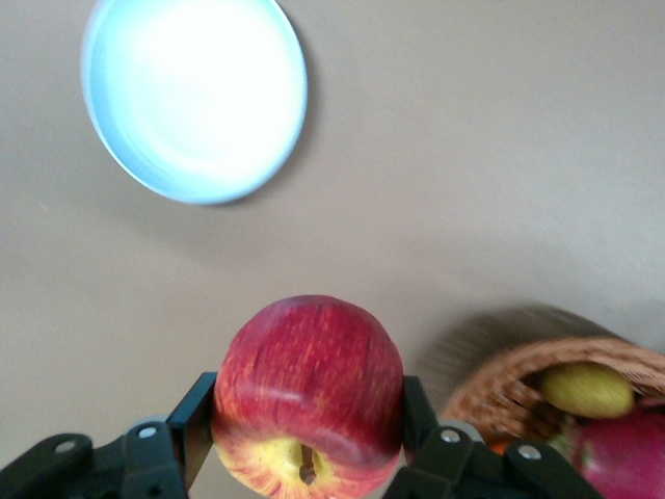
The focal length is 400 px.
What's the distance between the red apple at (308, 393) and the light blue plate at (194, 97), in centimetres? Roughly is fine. Measured in 3D, the distance from the red apple at (308, 393) to the light blue plate at (194, 97) is 33 centimeters.
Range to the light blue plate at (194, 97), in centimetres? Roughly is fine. The light blue plate at (194, 97) lies at roughly 36 centimeters from the camera.
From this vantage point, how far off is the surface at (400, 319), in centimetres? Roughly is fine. From the lens, the surface at (400, 319) is about 40 centimeters away.
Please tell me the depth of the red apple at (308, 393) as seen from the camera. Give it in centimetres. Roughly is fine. The distance from the camera to the red apple at (308, 393) is 12 centimeters.
